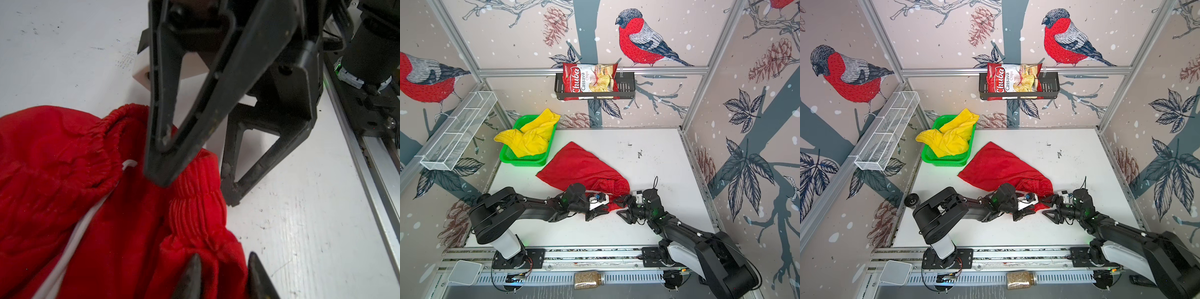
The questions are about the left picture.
* **gripper-frame vertical shift to the red waistband at (195,197):** Up by 2.0 cm
* **the red waistband at (195,197) left/right of gripper:** Left
* **the red waistband at (195,197) forward distance from tips along the gripper's pointing direction:** 2.2 cm
